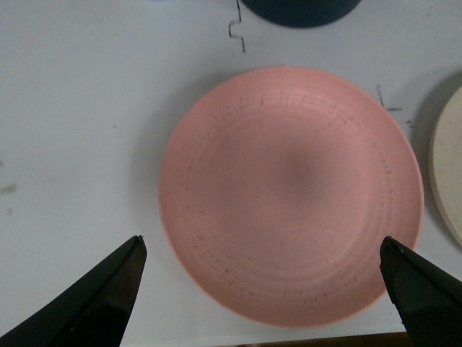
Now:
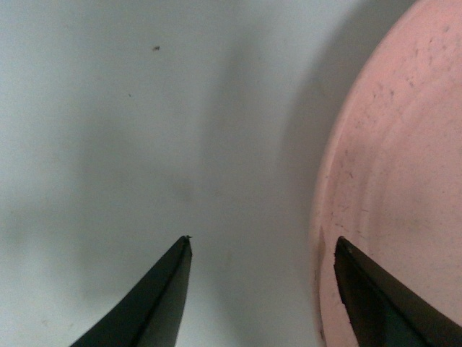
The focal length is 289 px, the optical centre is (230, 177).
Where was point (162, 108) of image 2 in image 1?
[117, 152]
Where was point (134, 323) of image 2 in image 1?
on the gripper
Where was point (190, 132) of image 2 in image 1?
[128, 160]
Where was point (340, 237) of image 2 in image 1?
on the gripper
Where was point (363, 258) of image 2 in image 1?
on the gripper
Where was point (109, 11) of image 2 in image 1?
[99, 118]
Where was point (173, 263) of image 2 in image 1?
on the gripper
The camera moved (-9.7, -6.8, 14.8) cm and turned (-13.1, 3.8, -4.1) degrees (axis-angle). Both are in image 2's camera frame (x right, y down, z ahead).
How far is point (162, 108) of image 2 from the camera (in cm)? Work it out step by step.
Same point in image 1: (117, 152)
Lens distortion: small
With the camera's turn undone = (117, 152) rotated by (13.1, -3.8, 4.1) degrees = (92, 71)
Shift in x = 92 − 162 = -70 px
Pixels from centre = 92 − 230 = -138 px
Depth = (focal length × move right − pixels from centre × move ahead) ÷ shift = (289 × (-9.7) − (-138) × 14.8) ÷ (-70) = (-2803.3 − (-2042.4)) ÷ (-70) = -760.9 ÷ (-70) = 10.9 cm
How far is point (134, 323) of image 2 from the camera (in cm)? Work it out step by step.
Same point in image 1: it moves with the camera, so can't triangulate
Depth by eye ≈ 6.2 cm
